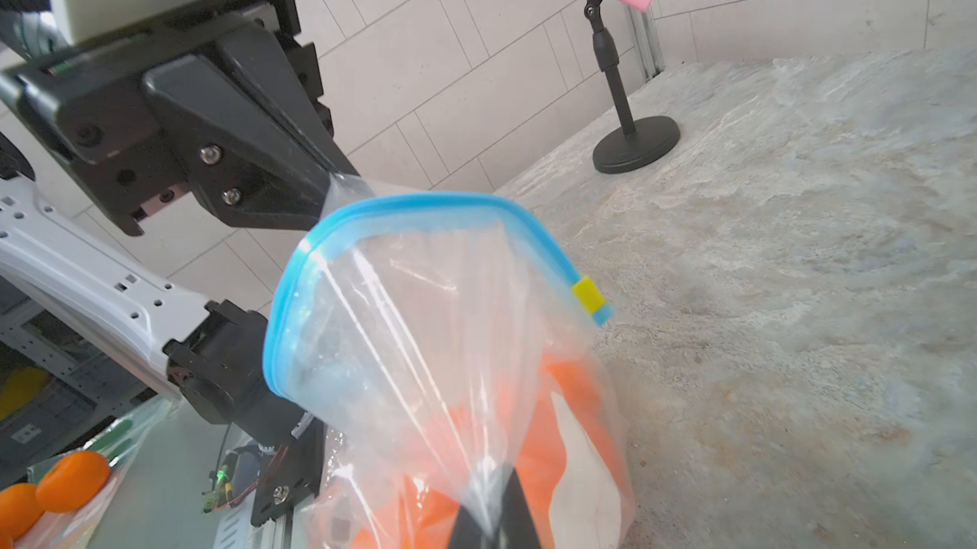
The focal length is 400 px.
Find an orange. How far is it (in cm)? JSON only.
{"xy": [72, 483], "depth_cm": 55.5}
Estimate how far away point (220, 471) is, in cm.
43.6
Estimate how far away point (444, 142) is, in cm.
74.3
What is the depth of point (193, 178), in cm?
16.6
